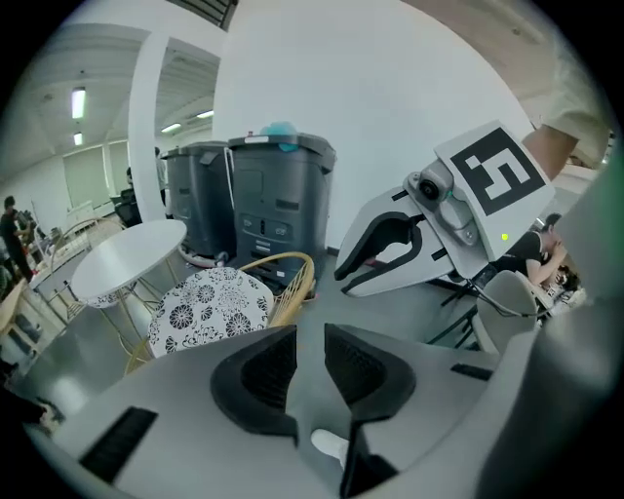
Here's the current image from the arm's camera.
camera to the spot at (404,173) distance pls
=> Around 101.6 centimeters
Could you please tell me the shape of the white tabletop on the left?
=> Round, or oval as seen here
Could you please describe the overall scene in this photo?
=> This is a wide, fisheye view of an indoor room with white walls, a grey floor and ceiling lights, seen from a gripper with black fingers. Another gripper with a black-and-white square marker is held up on the right, while large dark bins, a white table and a chair with a floral seat stand further back. A few people can be seen towards the left and right sides.
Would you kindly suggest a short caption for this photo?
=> A hand-held gripper with a square marker is raised in a white-walled room with furniture and large bins.
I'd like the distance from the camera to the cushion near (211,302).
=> Around 44.4 centimeters
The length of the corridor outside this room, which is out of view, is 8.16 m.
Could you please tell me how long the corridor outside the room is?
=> The corridor outside the room is 8.16 m long.
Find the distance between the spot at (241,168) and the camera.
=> Around 69.2 centimeters
